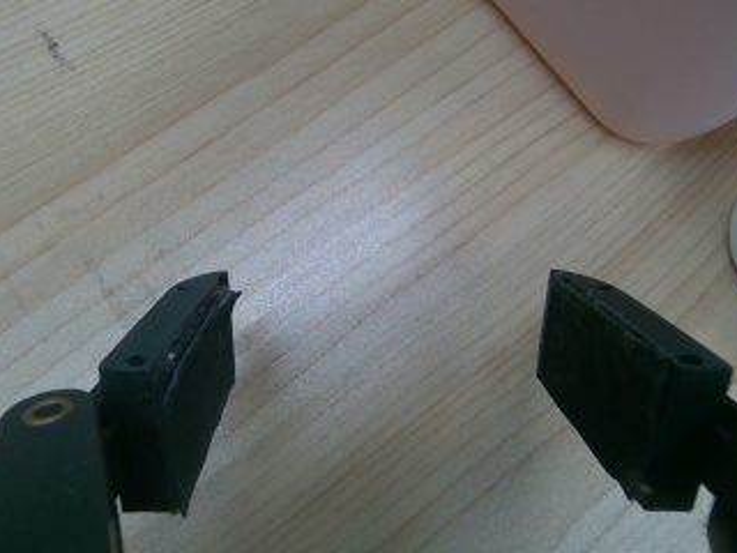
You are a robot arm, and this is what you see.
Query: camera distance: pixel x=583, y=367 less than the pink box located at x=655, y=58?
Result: Yes
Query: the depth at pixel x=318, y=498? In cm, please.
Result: Roughly 11.5 cm from the viewpoint.
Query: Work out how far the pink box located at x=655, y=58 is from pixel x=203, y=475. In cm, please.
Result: Around 14.4 cm, point to point.
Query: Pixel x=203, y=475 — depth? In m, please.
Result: It's roughly 0.114 m from the lens.
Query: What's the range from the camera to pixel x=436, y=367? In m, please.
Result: I'd say 0.125 m.
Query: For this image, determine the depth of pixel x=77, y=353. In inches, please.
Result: 4.6 in.
